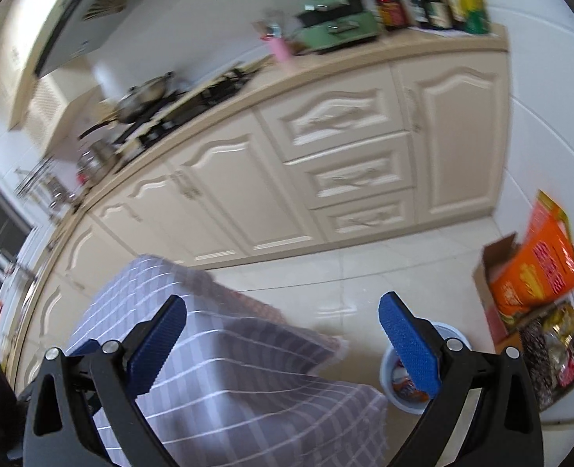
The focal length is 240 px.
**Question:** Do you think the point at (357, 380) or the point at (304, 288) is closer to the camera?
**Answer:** the point at (357, 380)

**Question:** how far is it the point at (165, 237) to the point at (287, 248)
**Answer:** 65.1cm

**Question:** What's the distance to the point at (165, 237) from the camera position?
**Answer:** 117.6cm

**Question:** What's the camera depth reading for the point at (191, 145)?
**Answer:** 72.8cm

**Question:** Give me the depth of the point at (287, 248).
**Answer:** 112.5cm

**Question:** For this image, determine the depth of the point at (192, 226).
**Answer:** 107.9cm

